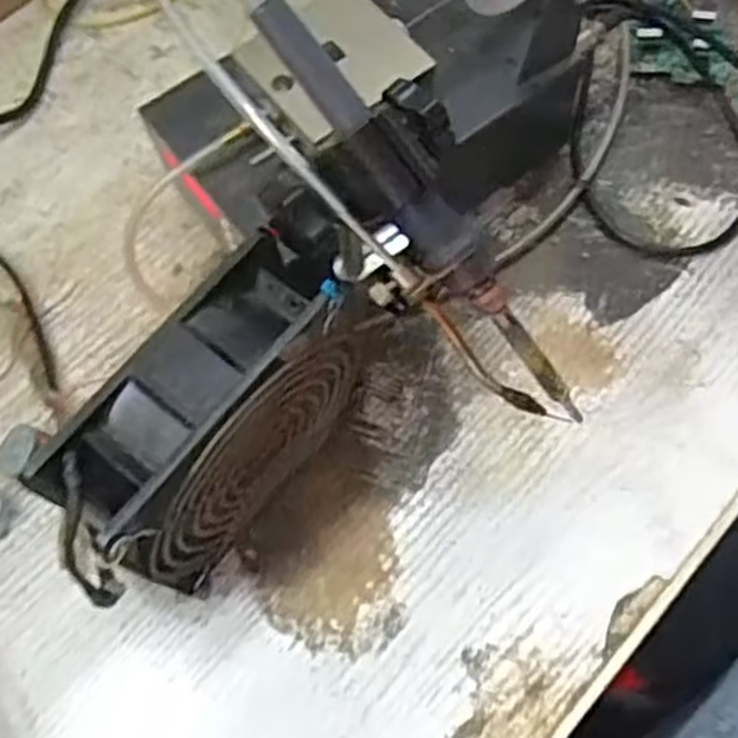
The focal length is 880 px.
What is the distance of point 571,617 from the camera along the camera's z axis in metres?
0.377

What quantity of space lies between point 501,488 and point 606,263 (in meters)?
0.127

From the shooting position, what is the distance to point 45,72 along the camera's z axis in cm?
50.3

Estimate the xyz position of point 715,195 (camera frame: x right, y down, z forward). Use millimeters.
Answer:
(179, -90, 442)

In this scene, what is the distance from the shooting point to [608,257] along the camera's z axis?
43.4cm

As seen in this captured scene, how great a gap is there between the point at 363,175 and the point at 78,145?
0.253 metres

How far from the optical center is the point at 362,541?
15.57 inches

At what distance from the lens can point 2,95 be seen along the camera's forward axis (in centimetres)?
49.8

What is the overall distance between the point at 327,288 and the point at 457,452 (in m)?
0.132

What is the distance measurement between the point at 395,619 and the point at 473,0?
0.274 meters

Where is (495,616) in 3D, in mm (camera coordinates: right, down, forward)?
(54, 104, 380)

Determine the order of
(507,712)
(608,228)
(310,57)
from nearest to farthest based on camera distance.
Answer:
(310,57), (507,712), (608,228)

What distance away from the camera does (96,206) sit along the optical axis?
1.528 feet

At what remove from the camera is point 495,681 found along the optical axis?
0.371 meters

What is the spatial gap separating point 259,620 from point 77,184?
25.0 centimetres

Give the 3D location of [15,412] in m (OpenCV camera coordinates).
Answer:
(-0.168, 0.020, 0.426)

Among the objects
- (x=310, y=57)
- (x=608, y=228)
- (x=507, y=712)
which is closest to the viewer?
(x=310, y=57)

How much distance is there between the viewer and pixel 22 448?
0.406 metres

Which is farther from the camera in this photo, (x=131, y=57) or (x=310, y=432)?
(x=131, y=57)

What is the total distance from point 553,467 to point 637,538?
4.6 centimetres

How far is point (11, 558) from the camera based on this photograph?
0.401m

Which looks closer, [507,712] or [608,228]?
[507,712]

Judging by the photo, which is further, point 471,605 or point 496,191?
point 496,191
